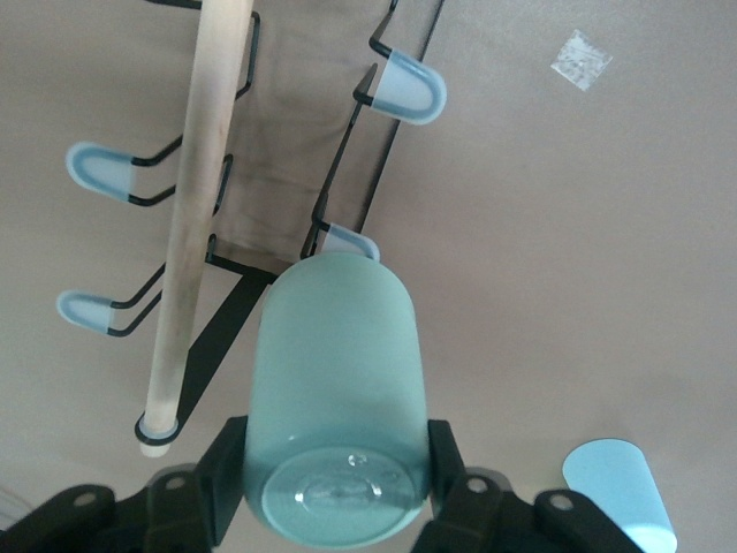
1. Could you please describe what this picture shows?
A mint green cup sits between two black gripper fingers near a rack with a pale upright pole and black wire hooks with light blue tips, with a light blue object off to the lower right.
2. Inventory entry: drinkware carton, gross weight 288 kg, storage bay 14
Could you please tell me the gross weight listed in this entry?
288 kg
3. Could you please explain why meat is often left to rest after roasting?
Resting lets the juices settle back through the meat, so less is lost when it is carved.
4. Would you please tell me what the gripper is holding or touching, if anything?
The gripper appears to be holding a mint green cup.
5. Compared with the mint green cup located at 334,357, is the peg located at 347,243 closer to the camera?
No.
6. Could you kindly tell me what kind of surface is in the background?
The background is a plain, greyish-beige surface.
